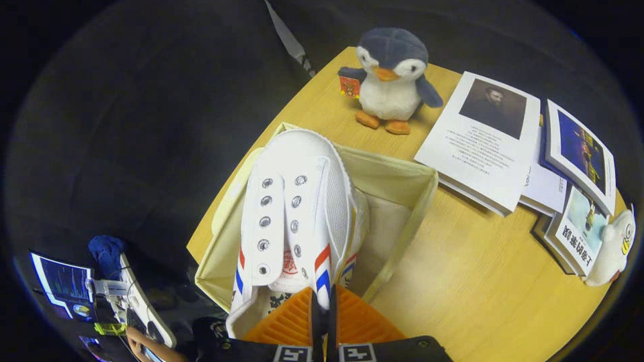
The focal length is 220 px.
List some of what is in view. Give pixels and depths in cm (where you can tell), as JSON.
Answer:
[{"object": "plush penguin", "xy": [390, 78], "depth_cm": 26.4}, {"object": "small white plush toy", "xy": [613, 249]}, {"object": "open cream fabric storage box", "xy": [405, 182], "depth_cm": 23.3}, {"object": "white canvas shoe", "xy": [291, 212], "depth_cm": 12.9}]

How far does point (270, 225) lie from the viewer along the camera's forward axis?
0.415 ft

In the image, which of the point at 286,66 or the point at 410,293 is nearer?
the point at 410,293

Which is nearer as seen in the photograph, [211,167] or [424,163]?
[424,163]

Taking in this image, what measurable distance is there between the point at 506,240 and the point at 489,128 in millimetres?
215

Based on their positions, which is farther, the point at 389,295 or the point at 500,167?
the point at 389,295

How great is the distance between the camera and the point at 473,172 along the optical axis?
251 millimetres

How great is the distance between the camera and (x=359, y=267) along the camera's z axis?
32.0cm

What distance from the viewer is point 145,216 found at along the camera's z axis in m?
0.706

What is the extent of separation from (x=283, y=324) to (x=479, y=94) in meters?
0.457

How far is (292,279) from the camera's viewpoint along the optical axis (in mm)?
126

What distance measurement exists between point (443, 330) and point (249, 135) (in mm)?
984

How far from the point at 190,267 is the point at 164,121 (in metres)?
0.773

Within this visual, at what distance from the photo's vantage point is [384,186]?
11.10 inches

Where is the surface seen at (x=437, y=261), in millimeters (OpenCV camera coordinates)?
(184, 141, 292)

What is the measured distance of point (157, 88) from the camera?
499 millimetres

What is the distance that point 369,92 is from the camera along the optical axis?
1.124 feet

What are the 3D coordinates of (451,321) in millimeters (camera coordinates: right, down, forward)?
(213, 256, 239)
